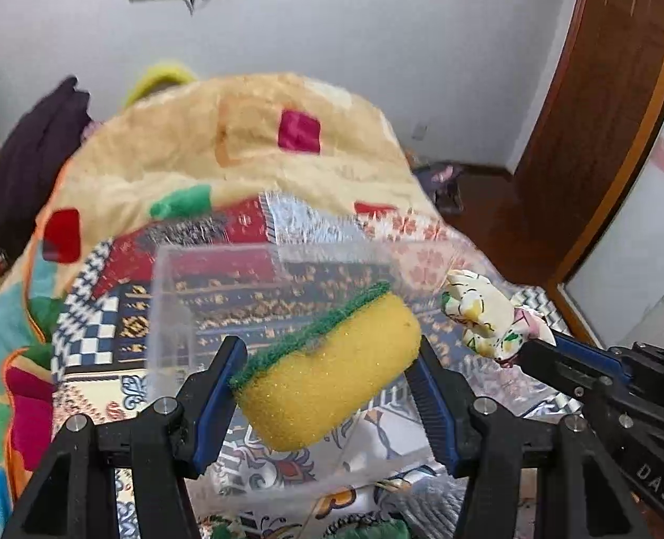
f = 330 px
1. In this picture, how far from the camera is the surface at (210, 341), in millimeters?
230 mm.
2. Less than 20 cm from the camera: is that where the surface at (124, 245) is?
No.
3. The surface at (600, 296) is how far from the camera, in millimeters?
947 mm.
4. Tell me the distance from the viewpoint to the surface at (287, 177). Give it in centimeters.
48.3 cm.
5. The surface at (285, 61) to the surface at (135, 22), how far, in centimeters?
66.9 cm.
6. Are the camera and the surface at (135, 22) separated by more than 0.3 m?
Yes.
